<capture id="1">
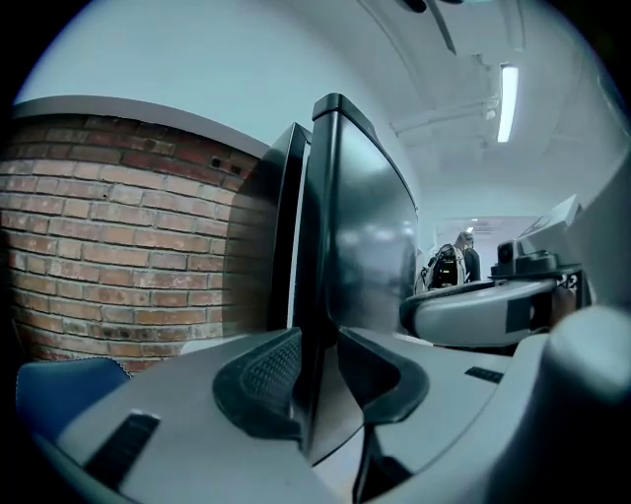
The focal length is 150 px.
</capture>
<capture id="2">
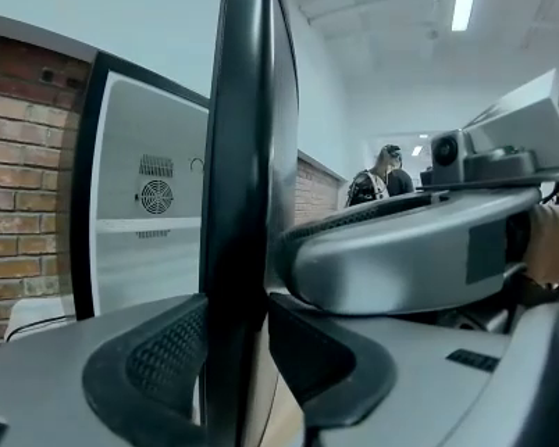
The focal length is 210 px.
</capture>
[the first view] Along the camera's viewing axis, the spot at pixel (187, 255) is 38.3 centimetres out.
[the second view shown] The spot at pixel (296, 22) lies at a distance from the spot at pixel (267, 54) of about 194.3 centimetres.
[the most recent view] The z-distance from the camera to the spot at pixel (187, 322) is 8.5 centimetres.
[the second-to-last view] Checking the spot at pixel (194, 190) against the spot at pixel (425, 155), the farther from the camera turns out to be the spot at pixel (425, 155).
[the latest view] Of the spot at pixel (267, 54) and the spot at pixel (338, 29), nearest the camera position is the spot at pixel (267, 54).
